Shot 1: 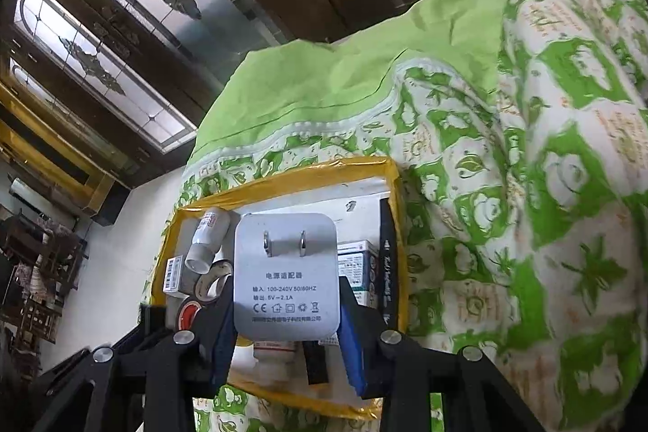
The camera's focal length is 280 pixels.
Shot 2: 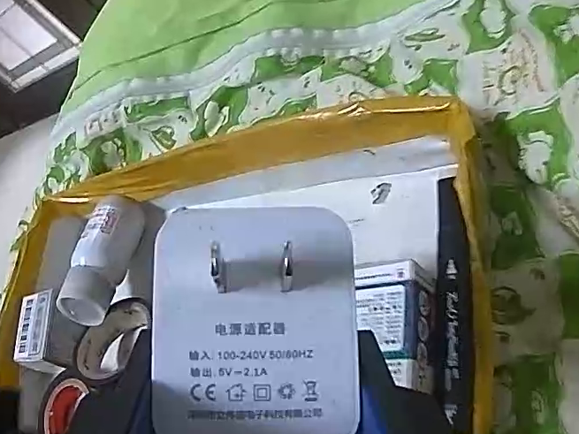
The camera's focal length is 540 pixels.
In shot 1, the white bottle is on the left.
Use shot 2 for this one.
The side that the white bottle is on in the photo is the left.
